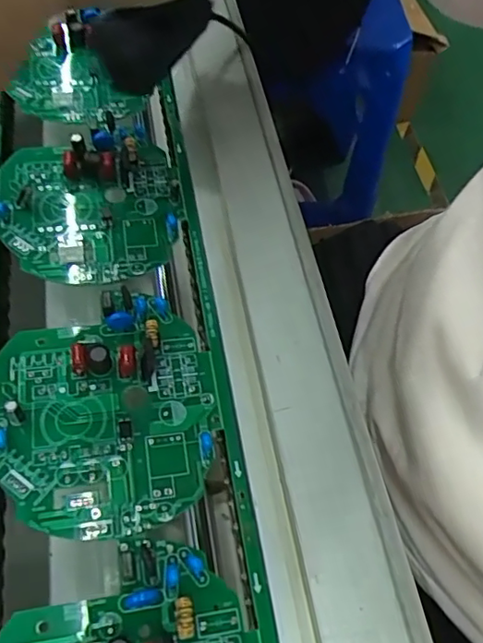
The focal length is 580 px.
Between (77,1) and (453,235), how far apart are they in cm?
20.4

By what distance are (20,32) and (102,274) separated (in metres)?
0.113

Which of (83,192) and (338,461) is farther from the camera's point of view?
(83,192)

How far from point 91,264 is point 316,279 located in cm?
9.7

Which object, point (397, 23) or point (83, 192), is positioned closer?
point (83, 192)

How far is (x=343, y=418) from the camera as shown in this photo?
216 mm

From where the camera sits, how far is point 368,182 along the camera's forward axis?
3.408ft

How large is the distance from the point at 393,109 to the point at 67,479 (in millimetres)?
903

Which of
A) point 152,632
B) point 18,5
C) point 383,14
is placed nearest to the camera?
point 152,632

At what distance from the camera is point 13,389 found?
21.7cm

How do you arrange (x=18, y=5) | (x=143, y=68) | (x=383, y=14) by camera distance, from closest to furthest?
1. (x=18, y=5)
2. (x=143, y=68)
3. (x=383, y=14)

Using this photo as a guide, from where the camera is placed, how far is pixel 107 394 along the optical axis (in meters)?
0.222

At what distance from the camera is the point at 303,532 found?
0.643 feet

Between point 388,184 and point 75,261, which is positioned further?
point 388,184

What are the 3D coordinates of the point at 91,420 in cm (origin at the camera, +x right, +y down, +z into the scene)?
(-5.6, 3.7, 21.5)

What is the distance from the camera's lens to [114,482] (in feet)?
0.673

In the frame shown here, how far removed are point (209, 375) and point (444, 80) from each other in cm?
129.3

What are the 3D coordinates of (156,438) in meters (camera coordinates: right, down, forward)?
(-0.032, 0.044, 0.216)

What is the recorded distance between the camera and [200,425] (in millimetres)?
221

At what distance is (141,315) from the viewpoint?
0.239 meters

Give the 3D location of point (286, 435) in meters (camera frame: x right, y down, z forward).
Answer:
(0.017, 0.042, 0.213)

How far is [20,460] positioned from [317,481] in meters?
0.105

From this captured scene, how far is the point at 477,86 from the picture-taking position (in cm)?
128.1
